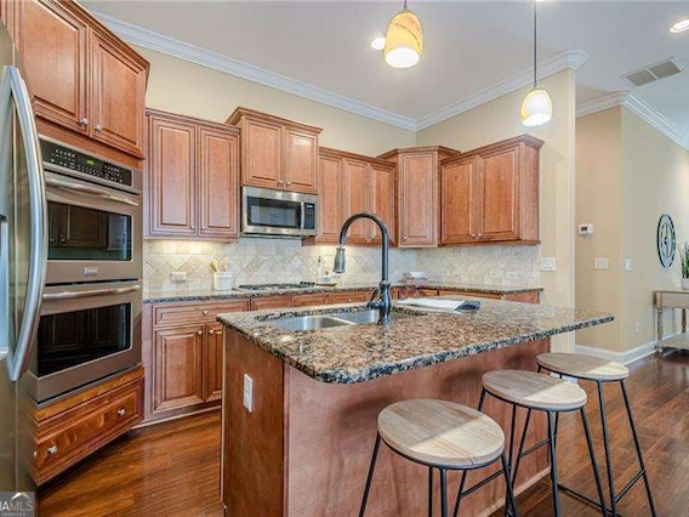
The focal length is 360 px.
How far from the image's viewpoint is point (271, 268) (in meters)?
3.69

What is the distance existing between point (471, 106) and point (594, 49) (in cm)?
128

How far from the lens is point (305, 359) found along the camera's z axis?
3.06 feet

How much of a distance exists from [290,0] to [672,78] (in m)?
3.97

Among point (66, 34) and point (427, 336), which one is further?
point (66, 34)

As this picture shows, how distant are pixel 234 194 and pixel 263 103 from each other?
1.20 meters

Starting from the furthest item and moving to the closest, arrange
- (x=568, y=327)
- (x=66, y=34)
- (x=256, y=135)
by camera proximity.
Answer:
1. (x=256, y=135)
2. (x=66, y=34)
3. (x=568, y=327)

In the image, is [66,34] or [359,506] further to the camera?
[66,34]

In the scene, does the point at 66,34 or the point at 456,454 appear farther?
the point at 66,34

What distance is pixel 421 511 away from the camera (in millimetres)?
1459

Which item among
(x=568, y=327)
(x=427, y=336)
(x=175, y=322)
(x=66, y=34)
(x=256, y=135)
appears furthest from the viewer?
(x=256, y=135)

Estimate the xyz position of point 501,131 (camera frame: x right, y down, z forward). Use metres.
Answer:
(1.73, -1.40, 3.91)

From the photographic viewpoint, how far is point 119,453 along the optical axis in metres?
2.20

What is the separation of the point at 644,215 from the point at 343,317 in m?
4.68

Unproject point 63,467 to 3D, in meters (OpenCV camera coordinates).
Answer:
(-1.44, 1.07, 1.84)

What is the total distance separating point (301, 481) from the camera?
1.14 meters

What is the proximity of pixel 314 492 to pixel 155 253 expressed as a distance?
2.55 m

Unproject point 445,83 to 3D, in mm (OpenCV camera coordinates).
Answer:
(1104, -1910, 3875)

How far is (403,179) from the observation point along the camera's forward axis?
4245 millimetres

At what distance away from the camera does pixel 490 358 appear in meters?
1.69

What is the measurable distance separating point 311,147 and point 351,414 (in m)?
2.87

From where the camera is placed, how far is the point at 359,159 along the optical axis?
4.06 meters

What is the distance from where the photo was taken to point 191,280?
322 centimetres
